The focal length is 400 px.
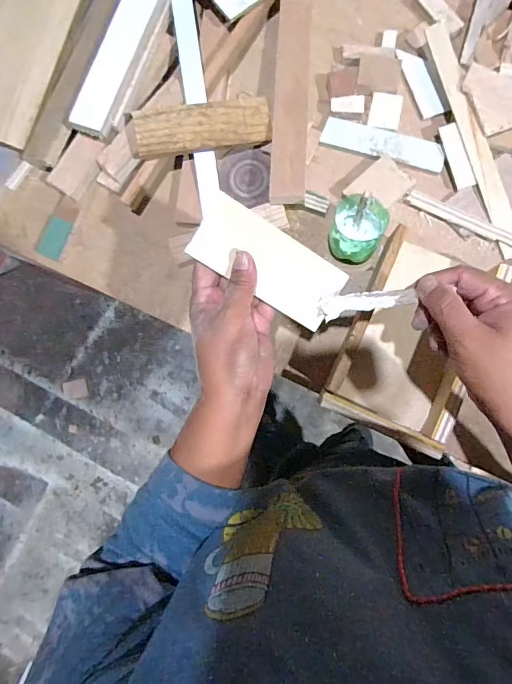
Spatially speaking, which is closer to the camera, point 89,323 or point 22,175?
point 22,175

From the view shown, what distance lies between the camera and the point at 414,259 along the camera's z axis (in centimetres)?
45.3

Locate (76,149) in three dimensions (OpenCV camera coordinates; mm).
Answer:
(-222, -238, 485)

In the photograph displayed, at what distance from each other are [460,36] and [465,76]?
7.6 cm

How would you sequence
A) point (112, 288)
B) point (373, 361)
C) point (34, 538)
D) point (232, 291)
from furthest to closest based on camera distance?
point (34, 538)
point (112, 288)
point (373, 361)
point (232, 291)

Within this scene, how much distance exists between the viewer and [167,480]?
0.317m

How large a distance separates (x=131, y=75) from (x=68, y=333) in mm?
951

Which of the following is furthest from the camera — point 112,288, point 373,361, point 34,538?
point 34,538

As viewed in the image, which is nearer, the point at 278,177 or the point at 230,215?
the point at 230,215

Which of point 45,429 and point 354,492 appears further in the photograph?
point 45,429

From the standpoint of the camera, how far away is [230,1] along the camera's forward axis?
47.4 cm

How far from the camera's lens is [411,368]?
0.444 metres

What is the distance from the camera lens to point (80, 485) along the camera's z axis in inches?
47.94

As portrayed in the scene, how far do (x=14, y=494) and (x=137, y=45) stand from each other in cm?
125.6

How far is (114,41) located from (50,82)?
10.5 cm

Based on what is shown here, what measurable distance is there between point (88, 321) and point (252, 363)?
42.67 inches

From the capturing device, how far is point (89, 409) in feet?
4.044

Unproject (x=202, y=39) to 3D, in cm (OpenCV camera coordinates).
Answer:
(-7.0, -39.6, 51.2)

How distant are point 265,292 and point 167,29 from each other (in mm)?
397

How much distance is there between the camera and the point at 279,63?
47.7 centimetres

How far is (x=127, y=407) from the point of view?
1.240 meters

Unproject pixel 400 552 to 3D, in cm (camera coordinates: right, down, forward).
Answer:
(10.1, 14.7, 27.9)

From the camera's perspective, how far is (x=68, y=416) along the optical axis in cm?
123.0
